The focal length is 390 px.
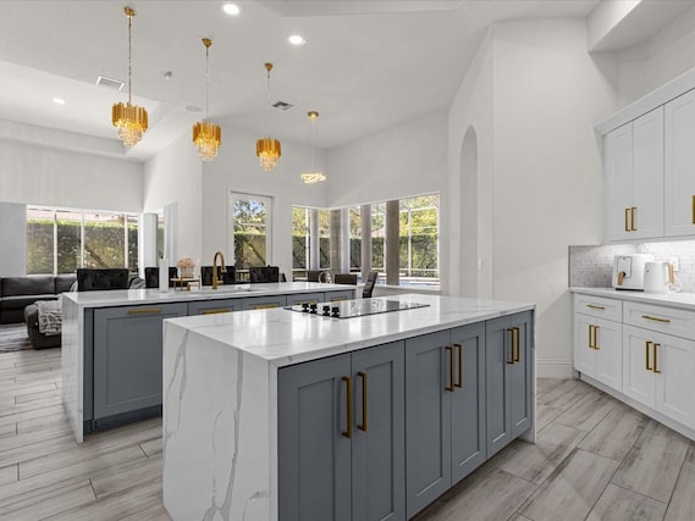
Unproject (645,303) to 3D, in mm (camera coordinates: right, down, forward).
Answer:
(2169, 312, 2834)

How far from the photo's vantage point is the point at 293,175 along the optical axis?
7740 mm

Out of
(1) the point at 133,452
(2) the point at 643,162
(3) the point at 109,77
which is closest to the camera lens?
(1) the point at 133,452

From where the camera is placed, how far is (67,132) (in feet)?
25.7

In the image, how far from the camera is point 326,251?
8.35 meters

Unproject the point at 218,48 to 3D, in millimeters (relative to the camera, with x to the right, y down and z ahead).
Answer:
(-1422, -2335, 4321)

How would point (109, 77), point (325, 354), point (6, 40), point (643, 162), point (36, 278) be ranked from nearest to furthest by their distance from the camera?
point (325, 354)
point (643, 162)
point (6, 40)
point (109, 77)
point (36, 278)

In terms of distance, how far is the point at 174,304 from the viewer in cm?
292

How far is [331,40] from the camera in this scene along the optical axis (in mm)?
4221

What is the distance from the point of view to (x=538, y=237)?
3.82 metres

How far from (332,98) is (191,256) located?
3.61 metres

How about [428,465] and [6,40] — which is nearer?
[428,465]

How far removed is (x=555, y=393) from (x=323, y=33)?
4.13 metres

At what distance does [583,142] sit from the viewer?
3773 mm

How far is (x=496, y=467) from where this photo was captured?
216 cm

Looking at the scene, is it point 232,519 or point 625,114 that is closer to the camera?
point 232,519

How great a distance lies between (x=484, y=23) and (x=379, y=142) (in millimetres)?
3450

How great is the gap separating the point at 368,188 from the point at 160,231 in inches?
182

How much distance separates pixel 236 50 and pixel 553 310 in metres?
4.34

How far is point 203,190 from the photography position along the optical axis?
6.56 m

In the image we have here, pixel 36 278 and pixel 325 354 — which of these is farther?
pixel 36 278

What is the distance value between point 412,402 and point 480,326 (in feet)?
2.04

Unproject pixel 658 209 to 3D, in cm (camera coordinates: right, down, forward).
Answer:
(250, -41, 312)
